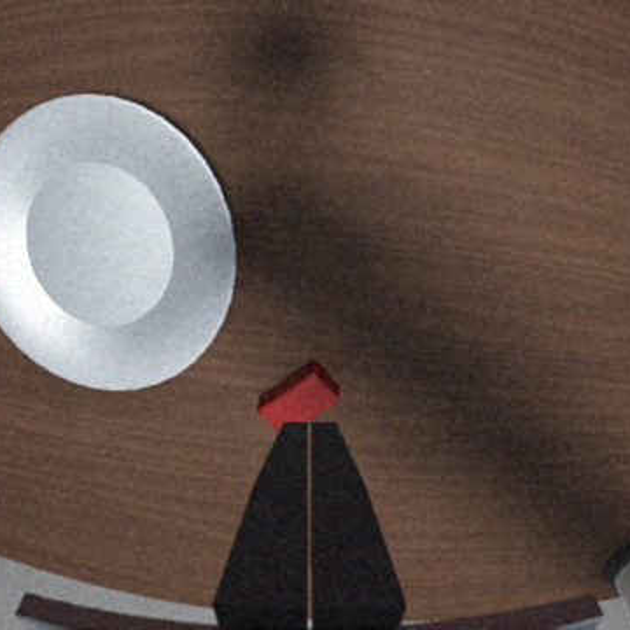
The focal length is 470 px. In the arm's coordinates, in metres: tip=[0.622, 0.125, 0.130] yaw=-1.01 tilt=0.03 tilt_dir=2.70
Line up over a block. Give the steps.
Block: pixel (300, 396)
Going straight down, the gripper lands at: (317, 257)
Offset right in the image ≈ -0.009 m
Offset up in the image ≈ -0.083 m
Image right, in the arm's axes = (cos(yaw), sin(yaw)) = (cos(-1.01), sin(-1.01)) = (0.532, -0.847)
Image up, in the arm's axes = (-sin(yaw), cos(yaw)) = (0.847, 0.532)
Move = offset right · image right + offset up · image up = -0.009 · (0.532, -0.847) + (-0.083) · (0.847, 0.532) = (-0.075, -0.037) m
New position = tip + move = (0.622, 0.125) + (-0.075, -0.037) = (0.547, 0.088) m
Length of the move = √((-0.075)² + (-0.037)²) = 0.084 m
Already lined up (within 0.02 m)? 0.084 ≥ 0.02, so no
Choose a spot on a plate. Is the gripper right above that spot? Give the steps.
Plate: pixel (102, 242)
Going straight down, the gripper lands at: (317, 257)
Offset right in the image ≈ -0.133 m
Offset up in the image ≈ 0.012 m
Image right, in the arm's axes = (cos(yaw), sin(yaw)) = (cos(-1.01), sin(-1.01)) = (0.532, -0.847)
Image up, in the arm's axes = (-sin(yaw), cos(yaw)) = (0.847, 0.532)
Move = offset right · image right + offset up · image up = -0.133 · (0.532, -0.847) + 0.012 · (0.847, 0.532) = (-0.061, 0.119) m
New position = tip + move = (0.622, 0.125) + (-0.061, 0.119) = (0.561, 0.244) m
Length of the move = √((-0.061)² + 0.119²) = 0.134 m
Lined up (within 0.02 m)? 0.134 ≥ 0.02, so no
